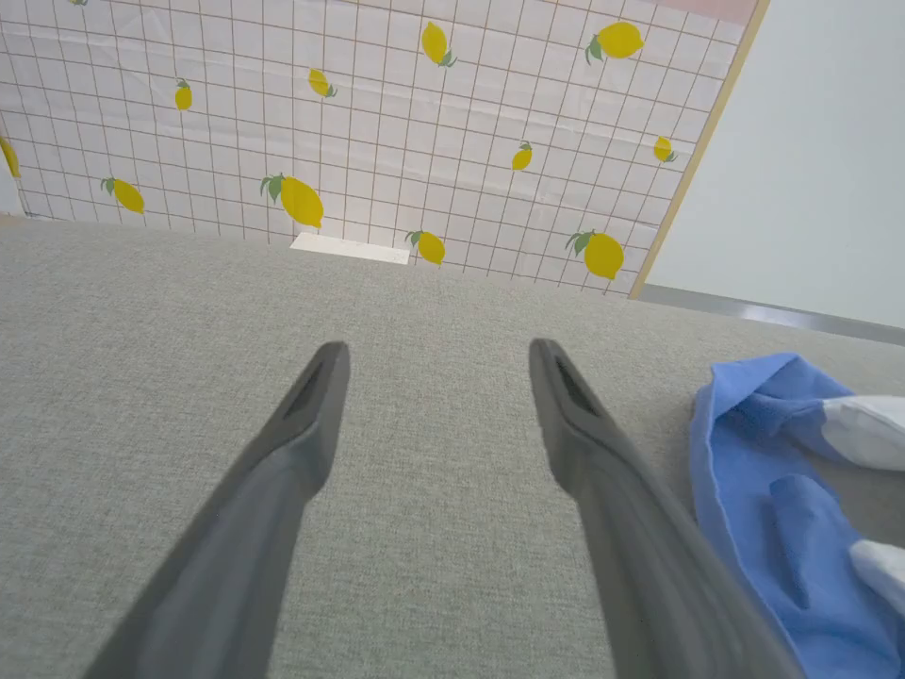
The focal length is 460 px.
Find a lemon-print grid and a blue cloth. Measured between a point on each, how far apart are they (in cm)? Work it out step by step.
Lemon-print grid: pixel (401, 147), depth ≈ 79.6 cm
Blue cloth: pixel (778, 531), depth ≈ 19.0 cm
Offset across the image ≈ 43.4 cm
Depth offset = 79.6 - 19.0 = 60.6 cm
Distance = √(offset across the image² + depth offset²) = √(43.4² + 60.6²) = 74.5 cm
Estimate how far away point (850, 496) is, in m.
0.23
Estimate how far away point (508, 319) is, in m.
0.33
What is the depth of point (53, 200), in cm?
88.9
